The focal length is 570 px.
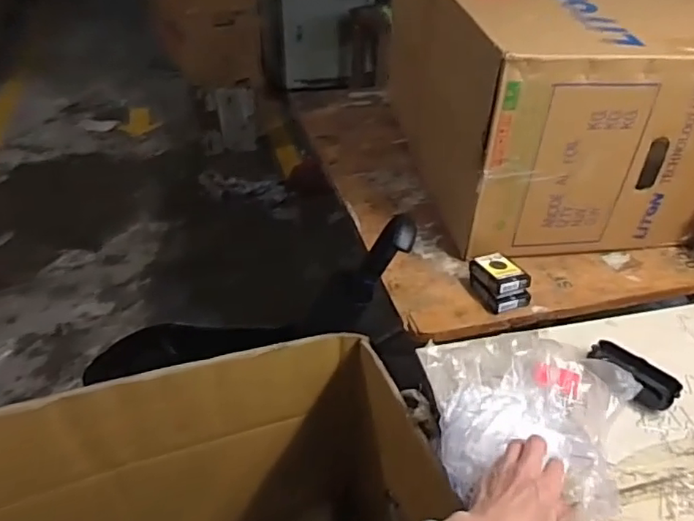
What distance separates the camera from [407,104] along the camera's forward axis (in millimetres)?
1125

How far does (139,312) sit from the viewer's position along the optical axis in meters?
1.68

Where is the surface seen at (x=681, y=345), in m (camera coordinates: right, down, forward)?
(0.450, 0.113, 0.731)

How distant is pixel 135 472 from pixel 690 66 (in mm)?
895

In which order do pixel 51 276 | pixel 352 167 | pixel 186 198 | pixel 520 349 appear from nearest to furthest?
pixel 520 349 < pixel 352 167 < pixel 51 276 < pixel 186 198

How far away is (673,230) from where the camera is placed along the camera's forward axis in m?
0.88

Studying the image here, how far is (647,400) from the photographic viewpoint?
2.132ft

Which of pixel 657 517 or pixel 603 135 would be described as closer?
pixel 657 517

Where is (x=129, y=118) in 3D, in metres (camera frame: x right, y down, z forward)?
(-0.912, -0.595, 2.549)

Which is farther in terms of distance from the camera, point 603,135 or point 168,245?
point 168,245

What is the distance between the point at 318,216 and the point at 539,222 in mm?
1439

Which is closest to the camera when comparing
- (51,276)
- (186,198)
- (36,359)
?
(36,359)

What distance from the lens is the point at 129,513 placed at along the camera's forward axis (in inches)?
32.47

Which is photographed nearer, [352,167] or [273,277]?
[352,167]

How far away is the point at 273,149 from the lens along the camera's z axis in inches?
100.09

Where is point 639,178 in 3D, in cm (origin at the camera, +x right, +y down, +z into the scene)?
(41.9, -11.8, 79.4)

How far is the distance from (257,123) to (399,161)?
146.1 centimetres

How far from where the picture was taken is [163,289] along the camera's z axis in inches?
69.62

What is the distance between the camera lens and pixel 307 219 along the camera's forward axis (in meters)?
2.19

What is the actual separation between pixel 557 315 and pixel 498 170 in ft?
0.70

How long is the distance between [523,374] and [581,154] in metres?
0.33

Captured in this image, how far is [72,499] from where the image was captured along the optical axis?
29.98 inches

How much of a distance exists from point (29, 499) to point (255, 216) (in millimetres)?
1486
